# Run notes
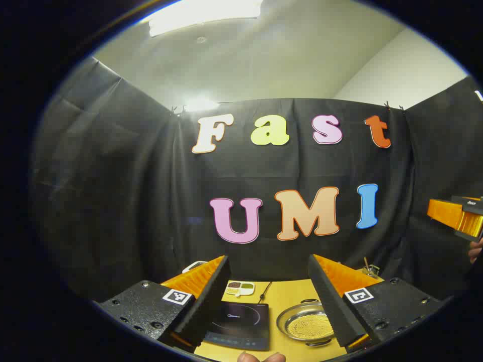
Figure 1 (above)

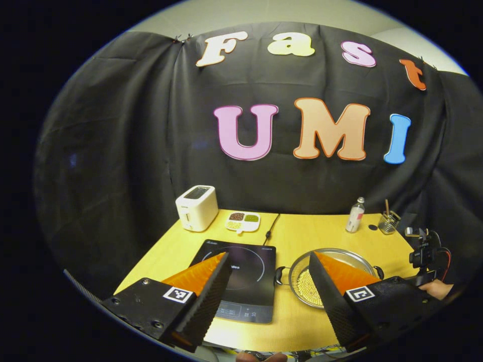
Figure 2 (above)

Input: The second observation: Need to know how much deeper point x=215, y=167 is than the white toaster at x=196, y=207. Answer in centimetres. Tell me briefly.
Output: The gap is 16 cm.
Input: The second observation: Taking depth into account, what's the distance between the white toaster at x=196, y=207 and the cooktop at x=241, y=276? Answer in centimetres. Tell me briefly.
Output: I get 34 cm.
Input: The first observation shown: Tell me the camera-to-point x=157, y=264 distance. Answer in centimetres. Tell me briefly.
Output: Its depth is about 74 cm.
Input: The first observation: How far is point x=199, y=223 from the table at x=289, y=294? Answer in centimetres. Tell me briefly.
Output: Best guess: 64 cm.
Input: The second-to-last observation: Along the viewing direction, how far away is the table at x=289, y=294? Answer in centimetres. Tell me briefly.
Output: The table at x=289, y=294 sits about 58 cm away.
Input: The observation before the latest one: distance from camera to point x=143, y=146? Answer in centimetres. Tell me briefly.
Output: I'd say 82 cm.
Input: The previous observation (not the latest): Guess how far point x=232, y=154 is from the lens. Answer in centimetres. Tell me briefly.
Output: It's 88 cm away.
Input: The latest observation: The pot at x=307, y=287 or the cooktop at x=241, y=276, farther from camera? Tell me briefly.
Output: The cooktop lies farther out.
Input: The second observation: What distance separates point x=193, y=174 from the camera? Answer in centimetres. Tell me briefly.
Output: It's 82 cm away.
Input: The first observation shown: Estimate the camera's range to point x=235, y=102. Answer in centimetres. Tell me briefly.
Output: The depth is 93 cm.
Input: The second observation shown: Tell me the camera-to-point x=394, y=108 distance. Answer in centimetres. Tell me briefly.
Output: I'd say 40 cm.
